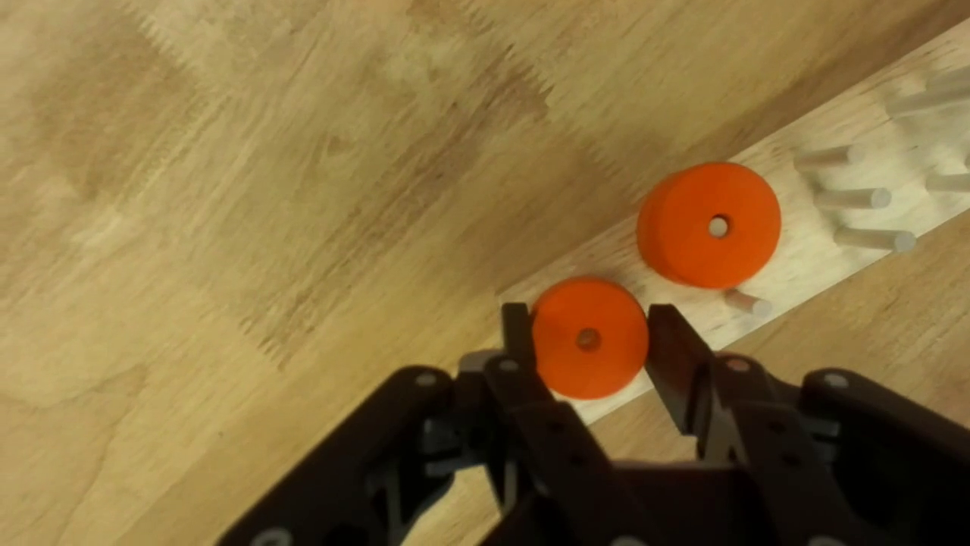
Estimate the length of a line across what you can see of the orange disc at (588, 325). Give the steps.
True span ~ 3.4 cm
Edge pixels: (581, 276), (599, 397)
Span in the image = sqrt((599 - 581)**2 + (397 - 276)**2) = 122 px
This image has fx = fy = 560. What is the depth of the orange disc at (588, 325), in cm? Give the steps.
Depth = focal length * true span / span in the image = 560 * 3.4 / 122 = 15.6 cm
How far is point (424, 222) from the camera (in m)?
0.191
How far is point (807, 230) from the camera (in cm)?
18.2
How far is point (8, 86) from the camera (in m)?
0.186
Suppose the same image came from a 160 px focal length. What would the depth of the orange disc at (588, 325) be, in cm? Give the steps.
Depth = focal length * true span / span in the image = 160 * 3.4 / 122 = 4.5 cm
